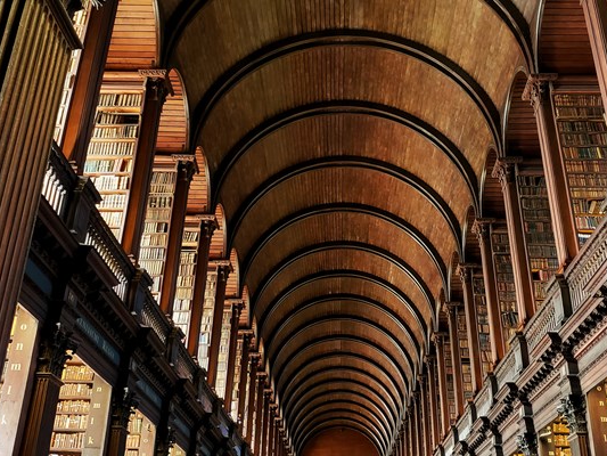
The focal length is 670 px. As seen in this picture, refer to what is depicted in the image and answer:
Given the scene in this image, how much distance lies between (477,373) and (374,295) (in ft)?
41.0

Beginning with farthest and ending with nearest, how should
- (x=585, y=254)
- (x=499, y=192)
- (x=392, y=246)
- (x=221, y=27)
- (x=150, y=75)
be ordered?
(x=392, y=246), (x=499, y=192), (x=221, y=27), (x=150, y=75), (x=585, y=254)

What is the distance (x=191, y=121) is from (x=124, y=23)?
9.56ft

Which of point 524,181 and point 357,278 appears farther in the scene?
point 357,278

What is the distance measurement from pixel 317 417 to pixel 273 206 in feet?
91.8

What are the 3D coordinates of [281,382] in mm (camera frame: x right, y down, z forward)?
(-1107, 7989, 34738)

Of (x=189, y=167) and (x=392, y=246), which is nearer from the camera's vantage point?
(x=189, y=167)

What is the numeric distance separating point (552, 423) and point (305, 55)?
9.60m

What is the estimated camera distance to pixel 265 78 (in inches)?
622

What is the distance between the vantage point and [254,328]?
81.2 feet

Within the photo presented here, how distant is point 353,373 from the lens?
3878 centimetres

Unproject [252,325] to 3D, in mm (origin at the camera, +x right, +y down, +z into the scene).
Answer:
(-1776, 3394, 23428)

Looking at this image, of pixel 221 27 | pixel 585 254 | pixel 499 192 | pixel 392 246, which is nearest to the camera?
pixel 585 254

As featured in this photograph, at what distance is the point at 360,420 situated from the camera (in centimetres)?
4550

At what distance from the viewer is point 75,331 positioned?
7991 mm

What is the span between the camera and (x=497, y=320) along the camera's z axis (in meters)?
15.2

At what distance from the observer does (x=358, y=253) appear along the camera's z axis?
25947 millimetres

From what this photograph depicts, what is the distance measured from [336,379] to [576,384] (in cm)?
3131

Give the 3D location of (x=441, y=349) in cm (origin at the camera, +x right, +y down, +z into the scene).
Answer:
(465, 409, 2241)

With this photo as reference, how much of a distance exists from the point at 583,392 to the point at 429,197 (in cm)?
1034

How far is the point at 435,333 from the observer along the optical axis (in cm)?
2282

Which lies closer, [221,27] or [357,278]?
[221,27]

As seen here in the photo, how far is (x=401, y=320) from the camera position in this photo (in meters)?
28.5
